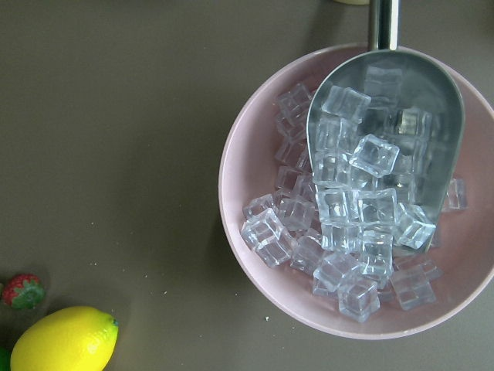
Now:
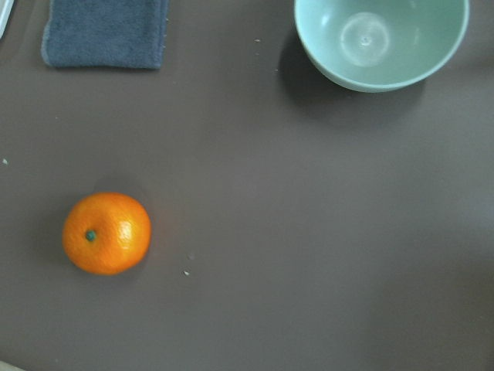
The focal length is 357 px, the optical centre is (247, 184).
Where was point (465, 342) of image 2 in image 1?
[208, 189]
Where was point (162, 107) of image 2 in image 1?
out of view
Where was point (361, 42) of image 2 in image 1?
out of view
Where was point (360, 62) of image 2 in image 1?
out of view
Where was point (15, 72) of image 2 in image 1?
out of view
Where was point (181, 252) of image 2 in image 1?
out of view
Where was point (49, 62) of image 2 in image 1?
out of view
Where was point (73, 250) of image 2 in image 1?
out of view
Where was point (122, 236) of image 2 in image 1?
out of view
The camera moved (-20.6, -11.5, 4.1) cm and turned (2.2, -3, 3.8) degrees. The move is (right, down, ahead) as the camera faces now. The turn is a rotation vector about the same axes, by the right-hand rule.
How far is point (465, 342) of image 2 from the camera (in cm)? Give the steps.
Same point in image 1: (208, 189)
Lens distortion: small
Without the rotation = (208, 189) rotated by (-2.2, 3, -3.8) degrees = (228, 205)
Parallax in x = 228 - 465 = -237 px
Pixels from centre = 228 - 247 = -19 px
Depth = (focal length · move right - pixels from centre · move ahead) / parallax = (357 · (-20.6) - (-19) · 4.1) / (-237) = (-7354.2 - (-77.9)) / (-237) = -7276.3 / (-237) = 30.7 cm
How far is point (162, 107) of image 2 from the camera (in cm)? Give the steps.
Same point in image 1: out of view, so can't triangulate
Depth by eye ≈ 35.4 cm
